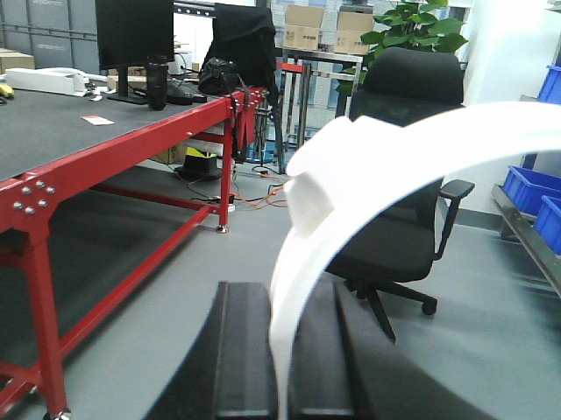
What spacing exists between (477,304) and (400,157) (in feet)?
7.329

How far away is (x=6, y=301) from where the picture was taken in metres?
1.695

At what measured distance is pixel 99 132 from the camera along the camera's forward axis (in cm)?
141.3

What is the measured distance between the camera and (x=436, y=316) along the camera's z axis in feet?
6.414

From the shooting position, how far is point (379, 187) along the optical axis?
0.284 ft

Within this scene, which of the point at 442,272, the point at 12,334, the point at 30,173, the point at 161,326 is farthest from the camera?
the point at 442,272

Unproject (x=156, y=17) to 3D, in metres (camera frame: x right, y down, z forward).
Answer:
(-0.570, -0.824, 2.003)

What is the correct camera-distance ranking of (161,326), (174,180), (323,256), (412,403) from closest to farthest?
(412,403) → (323,256) → (161,326) → (174,180)

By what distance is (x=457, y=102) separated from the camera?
1825 mm

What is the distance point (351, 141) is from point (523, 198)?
2472 mm

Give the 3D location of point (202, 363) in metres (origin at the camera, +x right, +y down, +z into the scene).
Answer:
(-0.014, 0.031, 0.079)

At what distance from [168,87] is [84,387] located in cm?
125.9

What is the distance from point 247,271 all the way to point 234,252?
20.0 centimetres

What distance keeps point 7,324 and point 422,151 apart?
1862 millimetres

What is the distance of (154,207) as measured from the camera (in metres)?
2.651

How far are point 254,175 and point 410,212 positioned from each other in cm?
164.3

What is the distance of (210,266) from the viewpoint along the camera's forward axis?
7.051 ft

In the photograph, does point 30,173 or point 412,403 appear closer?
point 412,403

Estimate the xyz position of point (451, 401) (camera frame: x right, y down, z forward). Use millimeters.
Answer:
(26, 32, 67)

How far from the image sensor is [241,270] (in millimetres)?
2126

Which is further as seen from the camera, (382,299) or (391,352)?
(382,299)

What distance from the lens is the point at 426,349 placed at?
68.87 inches

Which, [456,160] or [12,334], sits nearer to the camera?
[456,160]
